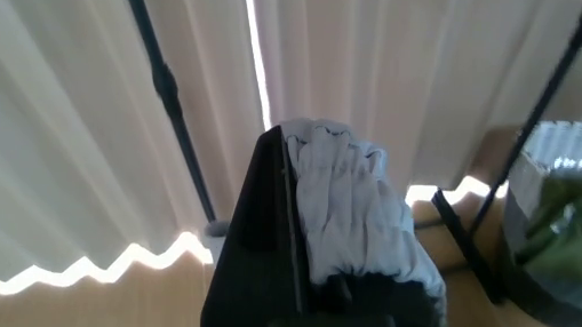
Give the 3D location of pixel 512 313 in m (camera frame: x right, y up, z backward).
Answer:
(0.621, -0.423, -1.102)

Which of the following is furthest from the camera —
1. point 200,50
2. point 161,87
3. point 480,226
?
point 480,226

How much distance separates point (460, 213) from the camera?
130.2 cm

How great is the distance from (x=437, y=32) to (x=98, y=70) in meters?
0.696

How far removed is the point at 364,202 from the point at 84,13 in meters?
0.726

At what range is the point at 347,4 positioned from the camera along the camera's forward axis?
70.5cm

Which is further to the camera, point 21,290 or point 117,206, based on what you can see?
point 21,290

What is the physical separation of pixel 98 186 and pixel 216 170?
1.034ft

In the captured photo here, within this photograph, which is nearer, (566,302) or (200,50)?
(200,50)

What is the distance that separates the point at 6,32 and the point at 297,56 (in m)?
0.531

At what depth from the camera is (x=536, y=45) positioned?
90.9 cm

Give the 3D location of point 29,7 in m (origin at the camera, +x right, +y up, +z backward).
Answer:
(-0.419, 0.250, -0.567)

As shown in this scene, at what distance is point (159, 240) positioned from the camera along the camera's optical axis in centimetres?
118.2

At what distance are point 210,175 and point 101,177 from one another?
0.280 m

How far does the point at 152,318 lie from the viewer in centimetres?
114.4

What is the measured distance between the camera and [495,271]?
1.157 metres

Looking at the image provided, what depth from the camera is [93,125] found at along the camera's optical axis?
2.498ft

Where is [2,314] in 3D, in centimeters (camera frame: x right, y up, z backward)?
(-93.8, -49.5, -116.8)

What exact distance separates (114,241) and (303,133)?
1.261 m

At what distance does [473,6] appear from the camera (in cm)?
79.2

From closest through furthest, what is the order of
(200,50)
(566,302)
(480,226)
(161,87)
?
(161,87)
(200,50)
(566,302)
(480,226)

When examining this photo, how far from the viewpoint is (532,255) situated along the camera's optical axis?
0.838 m

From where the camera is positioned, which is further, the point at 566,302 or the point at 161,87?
the point at 566,302
